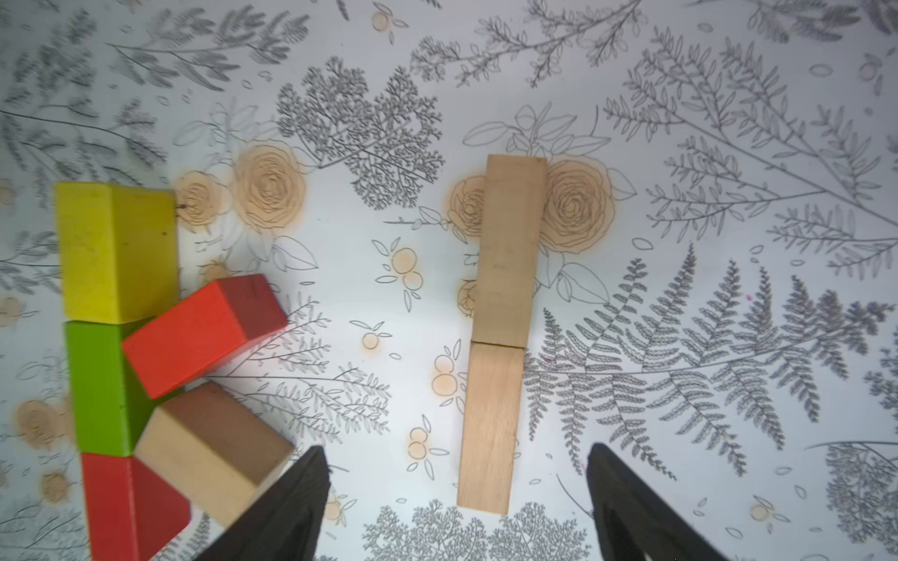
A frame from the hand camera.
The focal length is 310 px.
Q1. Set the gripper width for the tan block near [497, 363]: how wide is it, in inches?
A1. 0.9 in

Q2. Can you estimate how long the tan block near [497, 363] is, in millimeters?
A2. 74 mm

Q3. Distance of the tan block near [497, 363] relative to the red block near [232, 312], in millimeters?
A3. 118 mm

